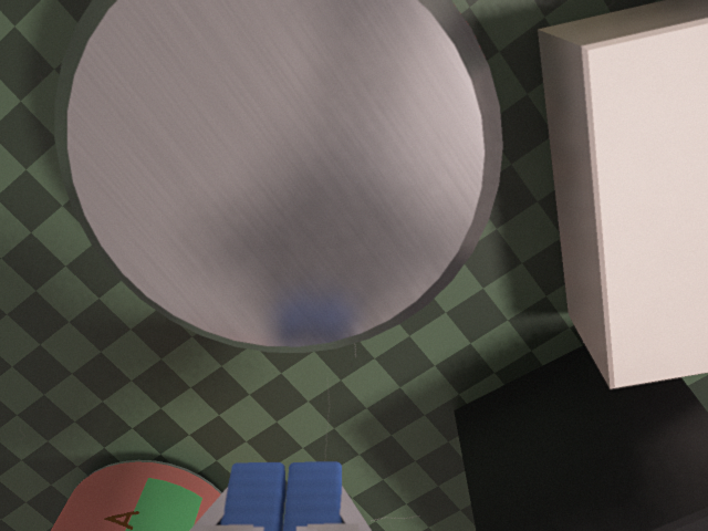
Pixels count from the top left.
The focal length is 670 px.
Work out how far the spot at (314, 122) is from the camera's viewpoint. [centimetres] From where the picture was taken, the spot at (314, 122) is about 12.0 centimetres away.
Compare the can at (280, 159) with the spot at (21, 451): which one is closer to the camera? Between the can at (280, 159) and the spot at (21, 451), the one more in the foreground is the can at (280, 159).
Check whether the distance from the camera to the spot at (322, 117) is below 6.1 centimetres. no
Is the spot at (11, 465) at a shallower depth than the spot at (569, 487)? no
